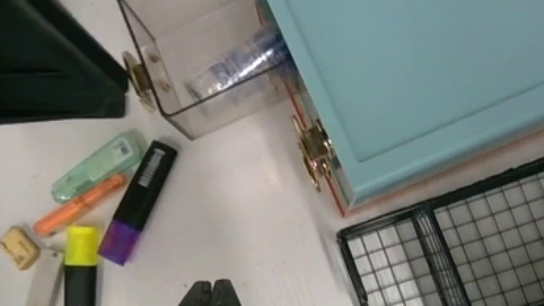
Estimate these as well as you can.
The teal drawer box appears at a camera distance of 26.0 cm.
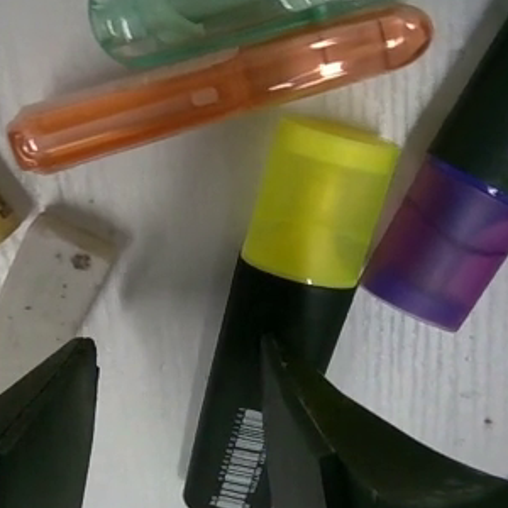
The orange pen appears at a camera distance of 12.9 cm.
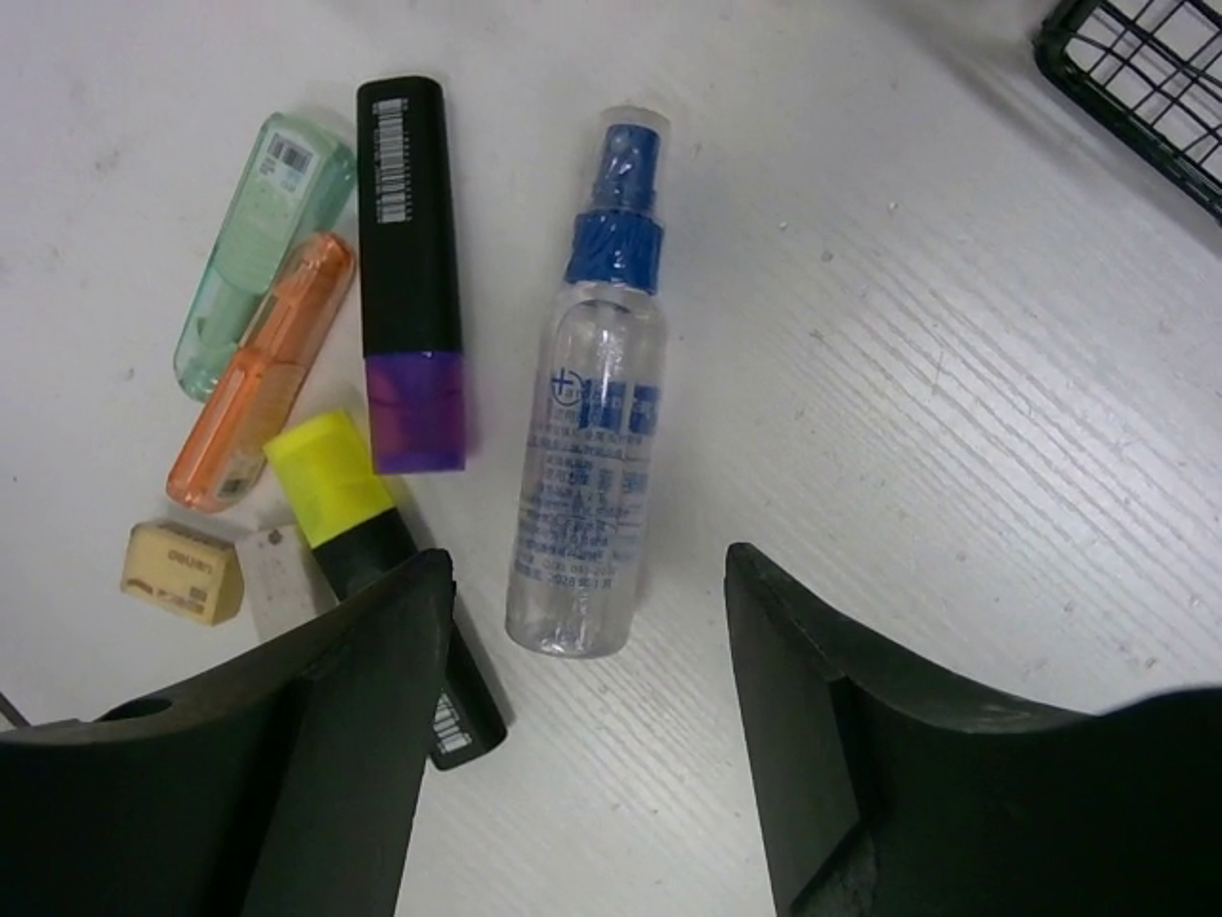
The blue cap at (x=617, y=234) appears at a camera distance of 17.8 cm.
